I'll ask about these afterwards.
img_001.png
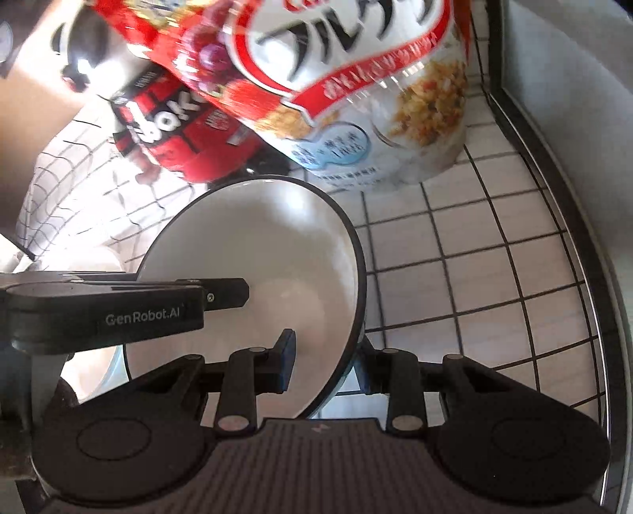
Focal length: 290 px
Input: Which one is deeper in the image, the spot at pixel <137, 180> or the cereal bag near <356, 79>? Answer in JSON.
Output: {"estimate": "spot at pixel <137, 180>"}
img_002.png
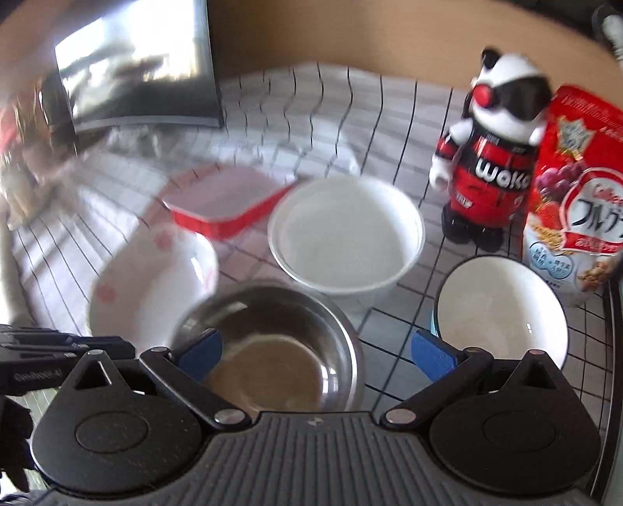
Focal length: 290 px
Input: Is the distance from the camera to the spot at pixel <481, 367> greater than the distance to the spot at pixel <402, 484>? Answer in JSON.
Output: {"estimate": true}
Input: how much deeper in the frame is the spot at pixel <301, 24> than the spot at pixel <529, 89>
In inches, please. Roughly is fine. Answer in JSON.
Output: {"estimate_in": 6}
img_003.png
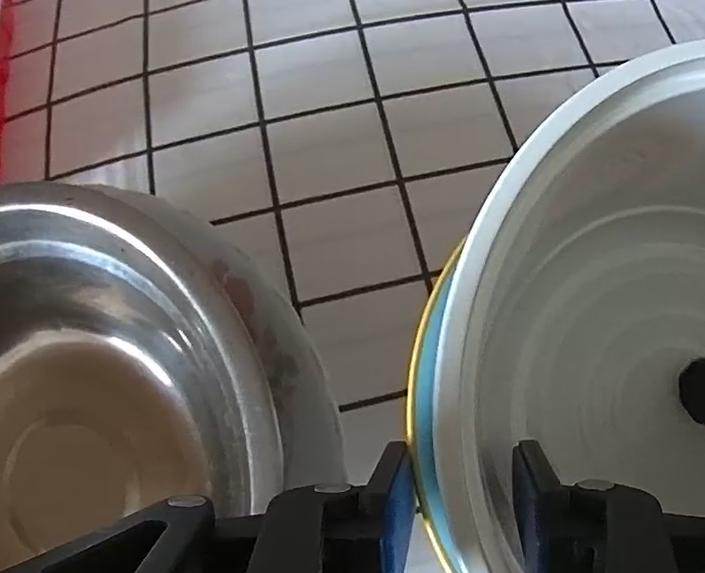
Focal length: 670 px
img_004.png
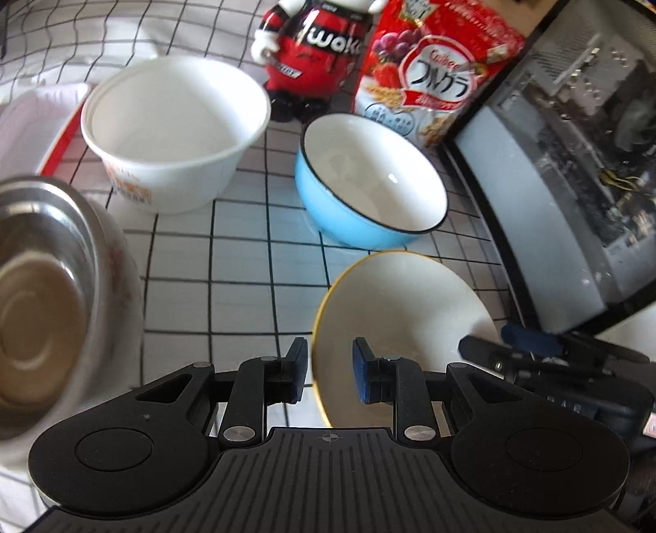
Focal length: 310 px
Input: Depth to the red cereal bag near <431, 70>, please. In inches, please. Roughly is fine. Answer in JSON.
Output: {"estimate_in": 11}
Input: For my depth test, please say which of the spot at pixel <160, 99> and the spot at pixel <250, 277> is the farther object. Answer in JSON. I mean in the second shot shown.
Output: {"estimate": "spot at pixel <160, 99>"}
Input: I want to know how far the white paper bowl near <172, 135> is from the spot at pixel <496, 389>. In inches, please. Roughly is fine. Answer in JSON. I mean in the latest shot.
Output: {"estimate_in": 12}
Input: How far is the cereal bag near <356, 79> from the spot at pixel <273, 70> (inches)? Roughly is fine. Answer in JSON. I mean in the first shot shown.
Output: {"estimate_in": 2}
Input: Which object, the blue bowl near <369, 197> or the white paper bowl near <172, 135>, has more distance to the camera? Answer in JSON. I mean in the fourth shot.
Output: {"estimate": "blue bowl"}
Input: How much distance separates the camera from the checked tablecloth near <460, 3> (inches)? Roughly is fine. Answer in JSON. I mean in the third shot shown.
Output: {"estimate_in": 11}
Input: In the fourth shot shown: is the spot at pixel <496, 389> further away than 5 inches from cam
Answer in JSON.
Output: {"estimate": false}
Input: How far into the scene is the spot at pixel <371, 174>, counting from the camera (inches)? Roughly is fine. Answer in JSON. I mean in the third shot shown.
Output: {"estimate_in": 10}
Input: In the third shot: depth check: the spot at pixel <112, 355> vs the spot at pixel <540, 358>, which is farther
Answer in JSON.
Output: {"estimate": "spot at pixel <112, 355>"}
